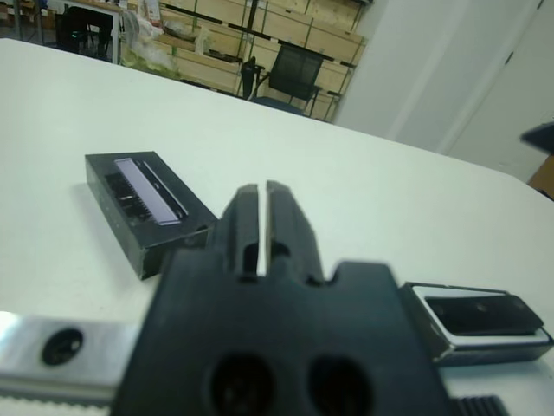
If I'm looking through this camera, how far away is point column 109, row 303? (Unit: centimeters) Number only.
13.1
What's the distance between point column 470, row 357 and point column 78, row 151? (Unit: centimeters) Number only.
34.1
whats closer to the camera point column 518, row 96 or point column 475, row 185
point column 475, row 185
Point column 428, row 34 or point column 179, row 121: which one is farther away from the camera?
point column 428, row 34
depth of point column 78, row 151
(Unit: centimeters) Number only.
23.9
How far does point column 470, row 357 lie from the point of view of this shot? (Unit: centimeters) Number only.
14.9
